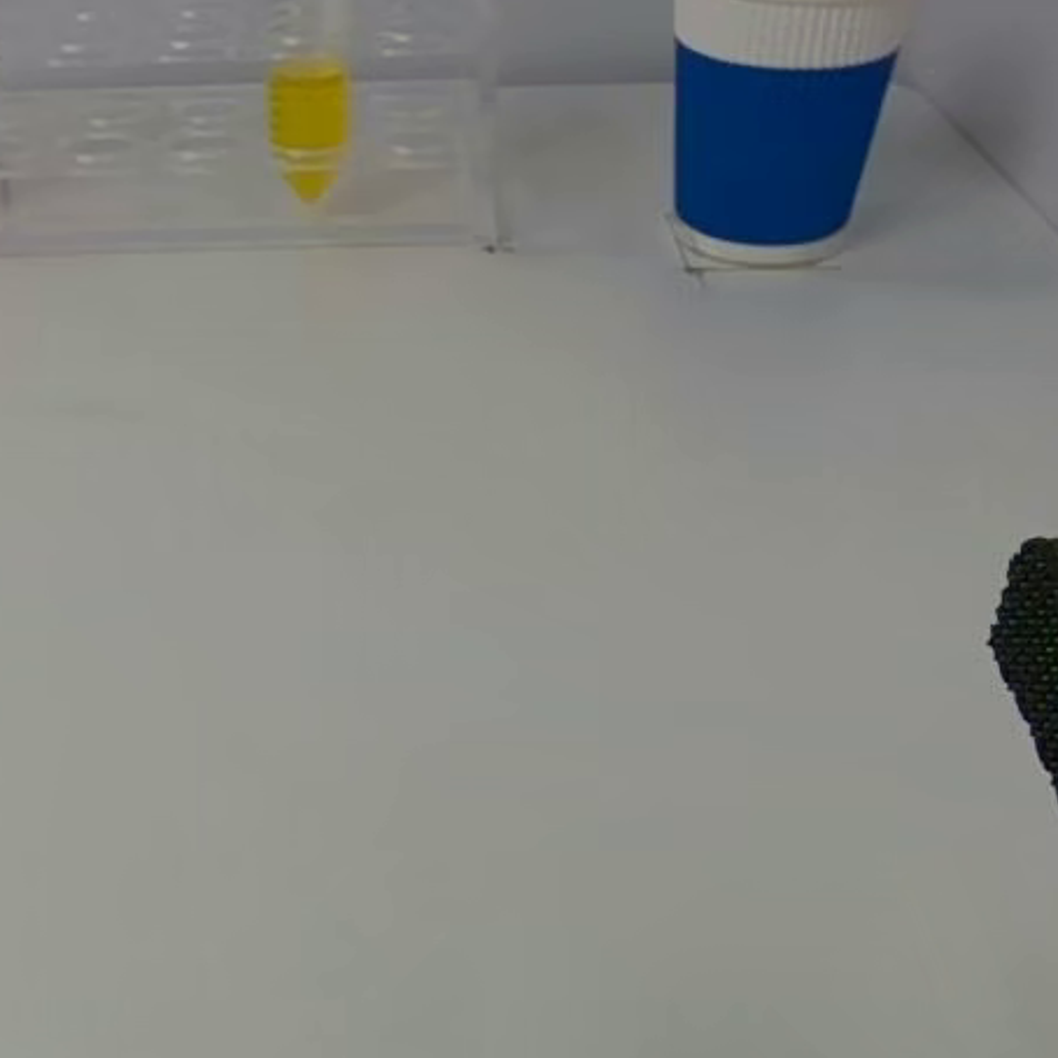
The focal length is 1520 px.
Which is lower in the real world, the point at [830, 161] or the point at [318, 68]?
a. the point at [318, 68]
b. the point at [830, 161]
b
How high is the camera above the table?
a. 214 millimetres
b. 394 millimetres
a
